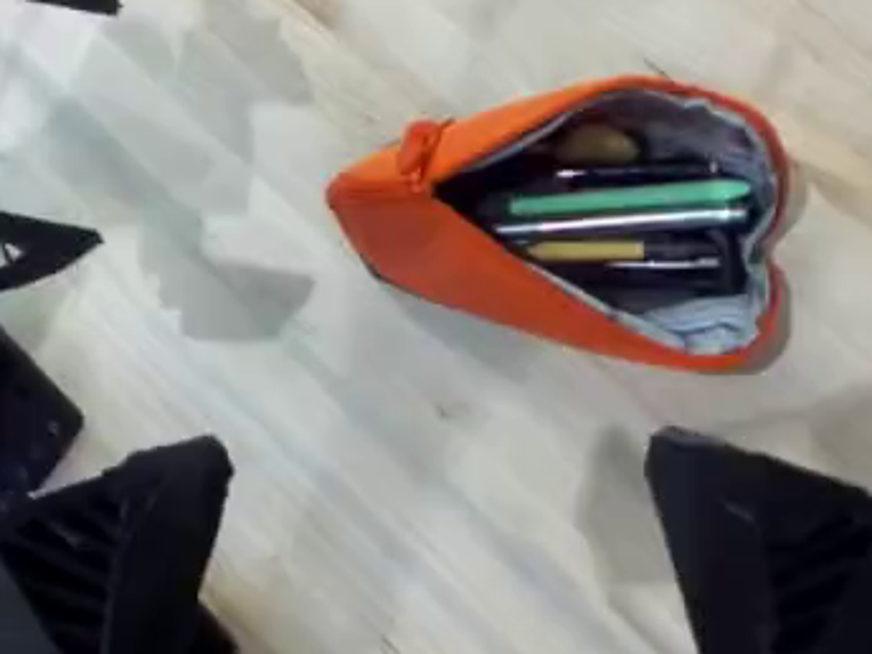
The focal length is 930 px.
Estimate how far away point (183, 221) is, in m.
0.573
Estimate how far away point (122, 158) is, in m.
0.587
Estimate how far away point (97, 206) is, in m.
0.594
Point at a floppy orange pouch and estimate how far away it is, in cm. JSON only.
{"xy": [525, 191], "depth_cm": 46.4}
